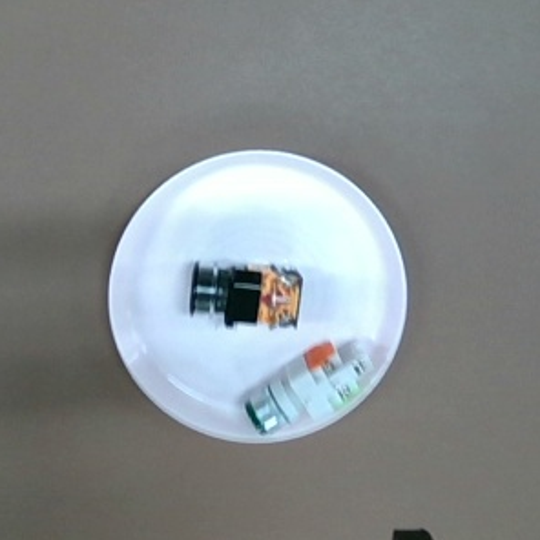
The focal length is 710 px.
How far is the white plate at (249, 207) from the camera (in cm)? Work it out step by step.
Physical size ~ 18.3 cm
Opposite edges: (110, 296), (405, 296)
Size in the image = 405 - 110 = 295 px
Distance from the camera = focal length * physical size / size in the image = 710 * 18.3 / 295 = 44.0 cm
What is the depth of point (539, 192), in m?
0.438
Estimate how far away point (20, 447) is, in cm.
47.3
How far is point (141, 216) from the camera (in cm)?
42.9
